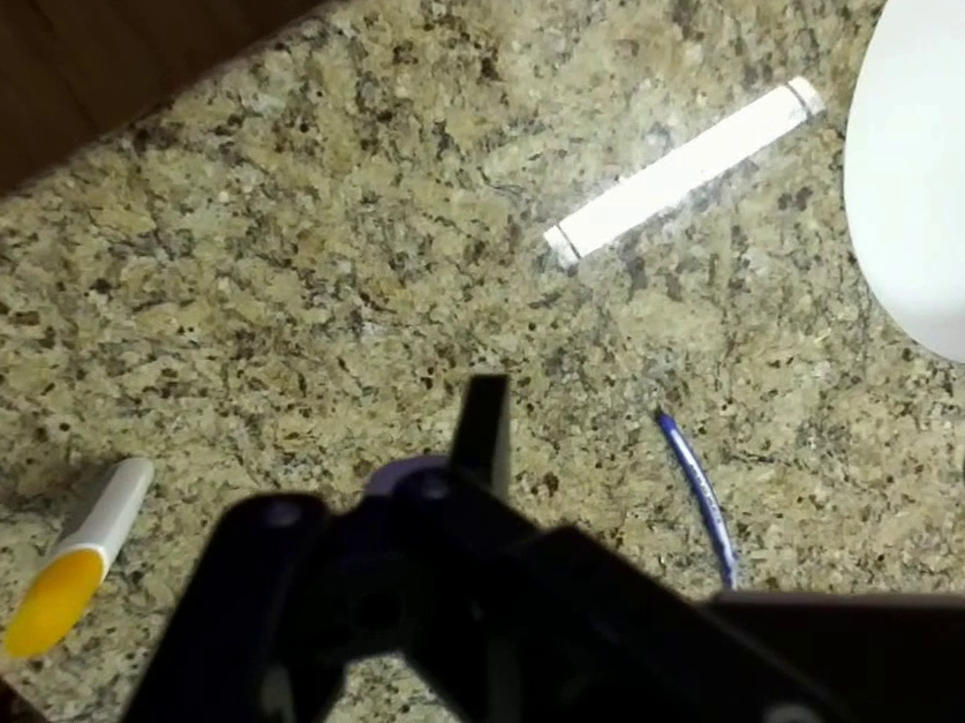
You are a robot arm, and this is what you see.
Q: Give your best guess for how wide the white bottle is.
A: Around 2.5 cm
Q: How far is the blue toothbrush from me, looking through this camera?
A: Around 51.5 cm
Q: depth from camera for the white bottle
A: Around 37.9 cm
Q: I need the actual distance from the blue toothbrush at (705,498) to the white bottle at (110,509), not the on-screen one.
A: Around 31.7 cm
